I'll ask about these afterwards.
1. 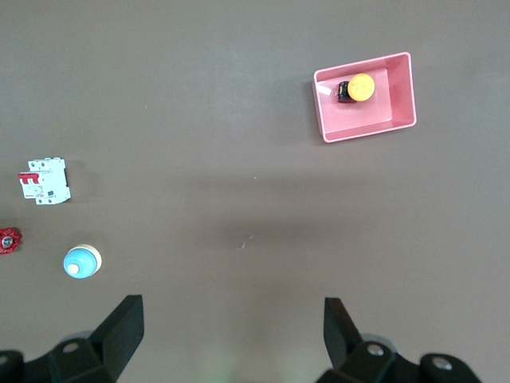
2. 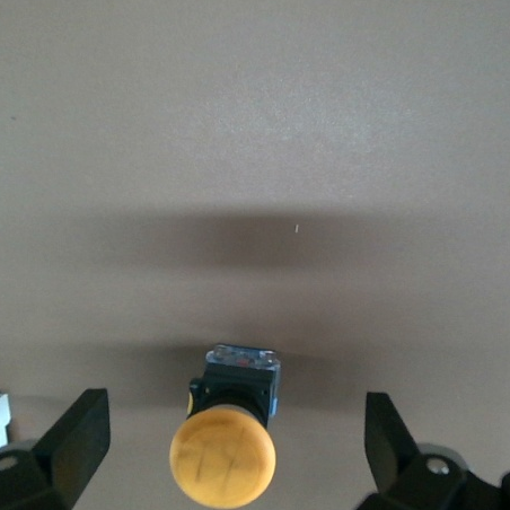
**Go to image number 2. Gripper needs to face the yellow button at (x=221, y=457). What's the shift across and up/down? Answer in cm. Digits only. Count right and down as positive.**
[-0.7, +1.7]

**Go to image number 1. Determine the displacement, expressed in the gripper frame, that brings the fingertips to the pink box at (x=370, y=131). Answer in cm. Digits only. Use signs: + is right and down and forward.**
[+19.9, -12.0, +34.8]

